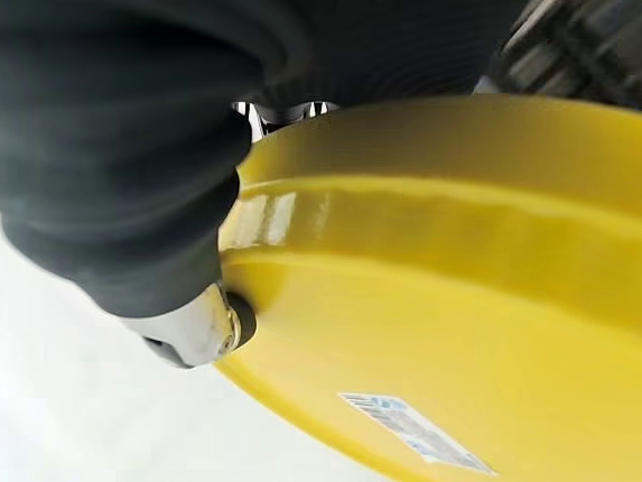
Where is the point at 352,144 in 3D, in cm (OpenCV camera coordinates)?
(0.6, -1.9, 7.2)

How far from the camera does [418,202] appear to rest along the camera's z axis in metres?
0.062

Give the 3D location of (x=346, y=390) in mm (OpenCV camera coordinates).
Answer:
(10, 59, 135)

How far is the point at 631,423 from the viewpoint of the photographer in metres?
0.080

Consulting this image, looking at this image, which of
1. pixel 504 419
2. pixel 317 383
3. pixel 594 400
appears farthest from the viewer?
pixel 317 383

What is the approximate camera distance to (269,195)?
8.1 cm

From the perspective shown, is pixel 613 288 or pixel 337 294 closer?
pixel 613 288

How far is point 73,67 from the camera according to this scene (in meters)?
0.043

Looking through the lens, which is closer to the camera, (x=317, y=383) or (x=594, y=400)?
(x=594, y=400)

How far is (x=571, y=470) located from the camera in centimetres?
11.5

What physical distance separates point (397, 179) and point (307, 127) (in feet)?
0.103

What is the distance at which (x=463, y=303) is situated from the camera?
0.067 m

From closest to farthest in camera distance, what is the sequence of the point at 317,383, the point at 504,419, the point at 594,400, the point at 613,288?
the point at 613,288
the point at 594,400
the point at 504,419
the point at 317,383

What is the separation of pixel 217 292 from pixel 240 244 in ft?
0.044

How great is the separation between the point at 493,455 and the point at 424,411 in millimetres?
36

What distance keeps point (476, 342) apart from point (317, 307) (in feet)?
0.130

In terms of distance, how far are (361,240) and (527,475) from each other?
5.26 inches

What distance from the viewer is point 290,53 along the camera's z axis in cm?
6.4

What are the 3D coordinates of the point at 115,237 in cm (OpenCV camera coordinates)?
(-3.2, -0.1, 5.5)

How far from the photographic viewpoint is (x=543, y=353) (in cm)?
7.2

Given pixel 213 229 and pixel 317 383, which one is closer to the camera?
pixel 213 229

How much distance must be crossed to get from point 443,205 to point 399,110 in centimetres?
2.3

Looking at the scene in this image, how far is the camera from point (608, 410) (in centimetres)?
8.1
